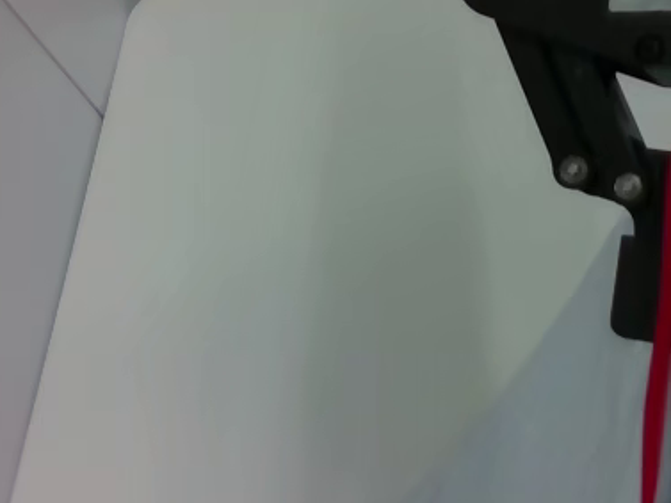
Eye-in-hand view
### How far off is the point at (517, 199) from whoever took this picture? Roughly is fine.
Its depth is about 18 inches.

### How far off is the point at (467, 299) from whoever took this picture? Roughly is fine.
Its depth is about 17 inches.

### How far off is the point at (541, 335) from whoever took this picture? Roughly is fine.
Its depth is about 16 inches.

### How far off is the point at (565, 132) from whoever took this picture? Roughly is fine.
Its depth is about 5 inches.

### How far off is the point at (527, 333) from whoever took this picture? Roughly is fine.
Its depth is about 16 inches.

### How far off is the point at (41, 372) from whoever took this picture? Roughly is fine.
Its depth is about 21 inches.

